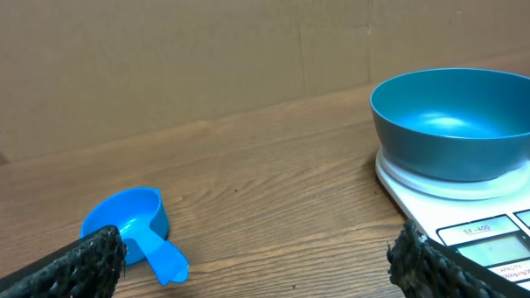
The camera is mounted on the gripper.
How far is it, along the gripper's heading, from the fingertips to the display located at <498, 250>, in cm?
9.9 cm
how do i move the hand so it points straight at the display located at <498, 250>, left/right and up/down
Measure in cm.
19.5 cm to the right; 11.0 cm down
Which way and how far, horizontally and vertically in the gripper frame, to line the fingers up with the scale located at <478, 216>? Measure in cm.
19.8 cm to the right; 10.3 cm down
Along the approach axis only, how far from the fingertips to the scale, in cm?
13.2 cm
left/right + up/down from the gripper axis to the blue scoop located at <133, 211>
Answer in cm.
16.3 cm to the left; 16.1 cm down
